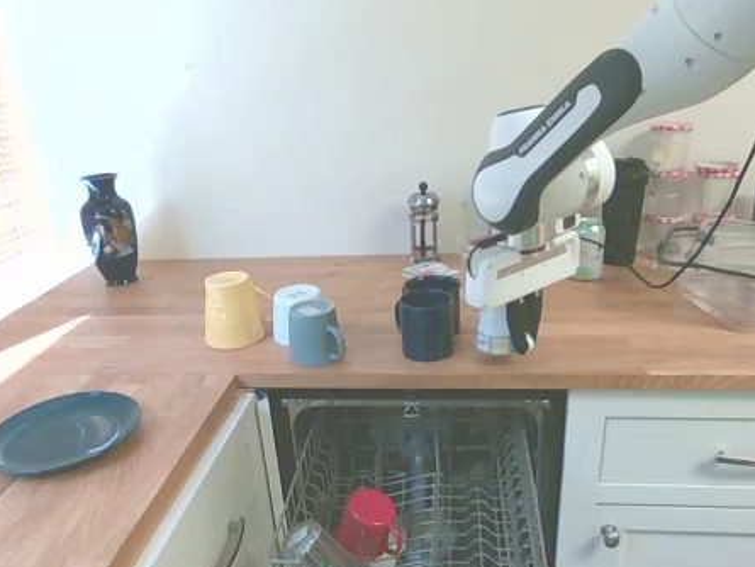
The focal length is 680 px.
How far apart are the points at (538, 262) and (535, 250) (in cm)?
3.5
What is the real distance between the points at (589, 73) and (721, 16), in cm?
11.9
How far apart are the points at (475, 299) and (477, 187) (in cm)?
17.8
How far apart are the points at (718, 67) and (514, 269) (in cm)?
38.3
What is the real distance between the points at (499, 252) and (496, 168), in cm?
16.9
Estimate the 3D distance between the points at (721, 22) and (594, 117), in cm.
12.7
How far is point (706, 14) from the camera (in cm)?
56.6
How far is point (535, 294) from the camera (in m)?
0.982
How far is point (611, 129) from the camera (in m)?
0.665
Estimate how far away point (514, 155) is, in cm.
74.5
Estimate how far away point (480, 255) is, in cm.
90.9
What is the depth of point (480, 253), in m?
0.909
